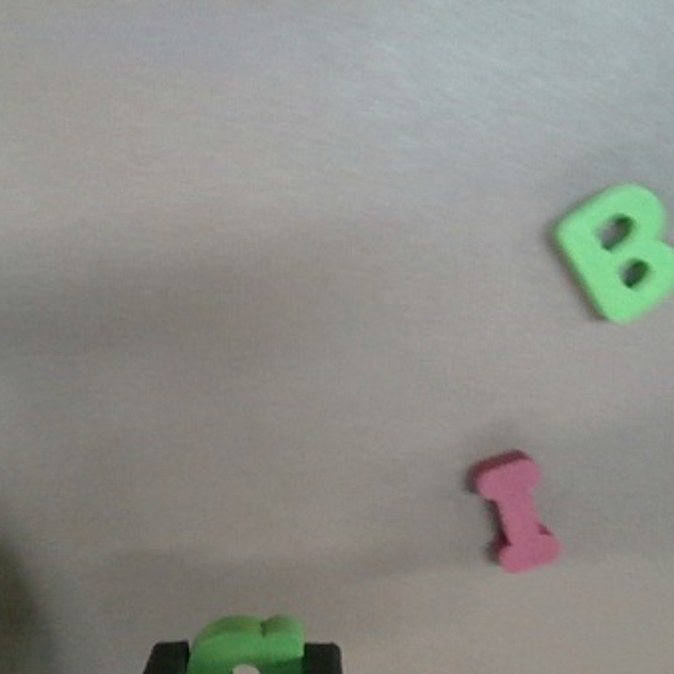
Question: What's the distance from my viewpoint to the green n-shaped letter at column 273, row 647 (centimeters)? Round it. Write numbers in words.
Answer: Fifteen centimetres

